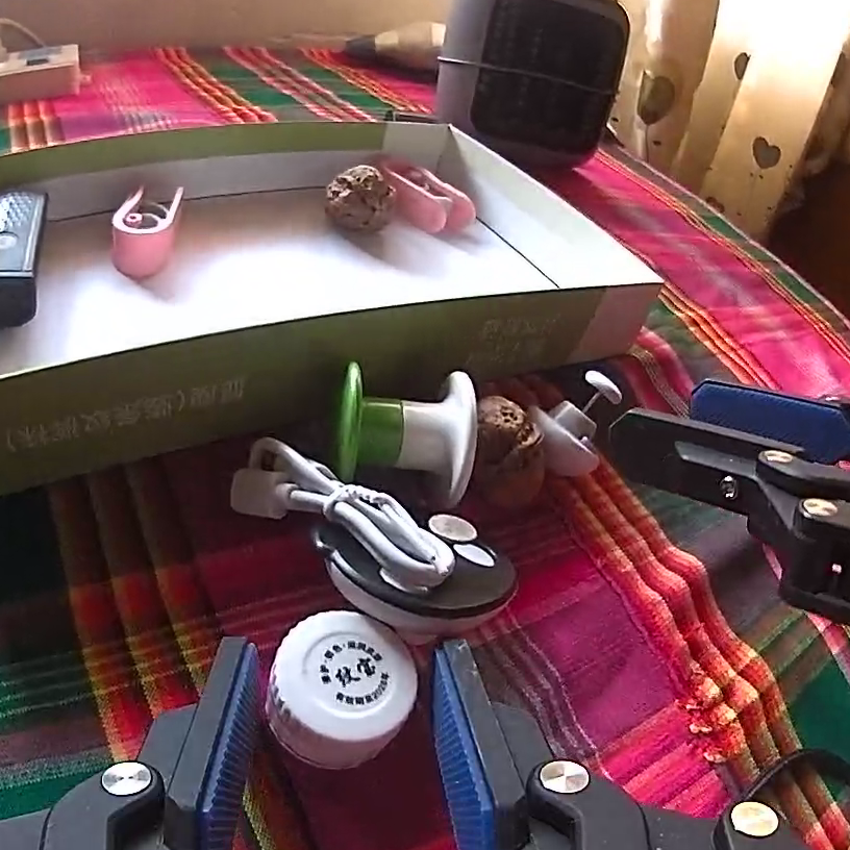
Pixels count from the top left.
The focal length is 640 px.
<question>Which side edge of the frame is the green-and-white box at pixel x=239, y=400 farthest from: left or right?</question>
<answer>right</answer>
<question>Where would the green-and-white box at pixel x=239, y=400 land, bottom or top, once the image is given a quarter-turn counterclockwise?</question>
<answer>bottom</answer>
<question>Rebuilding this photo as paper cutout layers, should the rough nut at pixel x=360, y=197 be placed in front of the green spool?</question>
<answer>no</answer>
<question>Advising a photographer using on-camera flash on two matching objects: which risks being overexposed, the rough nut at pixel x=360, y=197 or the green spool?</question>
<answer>the green spool</answer>
